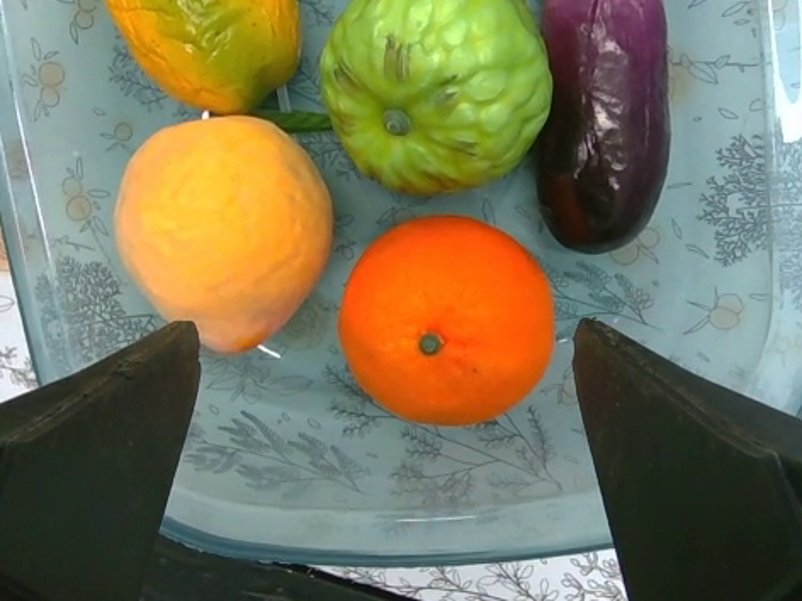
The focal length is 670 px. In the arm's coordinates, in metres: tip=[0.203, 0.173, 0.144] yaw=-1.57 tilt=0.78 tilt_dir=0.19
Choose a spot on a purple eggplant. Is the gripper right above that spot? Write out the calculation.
Purple eggplant: at (604, 141)
Spot straight below the gripper: (424, 292)
Error right in the image ≈ 0.055 m
Error up in the image ≈ 0.048 m
Image right, in the arm's axes = (cos(yaw), sin(yaw)) = (cos(-1.57), sin(-1.57)) = (0.001, -1.000)
Image up, in the arm's axes = (-sin(yaw), cos(yaw)) = (1.000, 0.001)
Move = error right × image right + error up × image up = 0.055 × (0.001, -1.000) + 0.048 × (1.000, 0.001) = (0.048, -0.055) m
Target = tip + move = (0.203, 0.173) + (0.048, -0.055) = (0.251, 0.118) m
Length of the move = √(0.048² + (-0.055)²) = 0.073 m
Lined up (within 0.02 m)? 0.073 ≥ 0.02, so no
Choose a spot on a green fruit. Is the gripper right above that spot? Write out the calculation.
Green fruit: at (434, 65)
Spot straight below the gripper: (424, 292)
Error right in the image ≈ 0.005 m
Error up in the image ≈ 0.067 m
Image right, in the arm's axes = (cos(yaw), sin(yaw)) = (cos(-1.57), sin(-1.57)) = (0.001, -1.000)
Image up, in the arm's axes = (-sin(yaw), cos(yaw)) = (1.000, 0.001)
Move = error right × image right + error up × image up = 0.005 × (0.001, -1.000) + 0.067 × (1.000, 0.001) = (0.067, -0.005) m
Target = tip + move = (0.203, 0.173) + (0.067, -0.005) = (0.270, 0.168) m
Length of the move = √(0.067² + (-0.005)²) = 0.067 m
Lined up (within 0.02 m)? 0.067 ≥ 0.02, so no
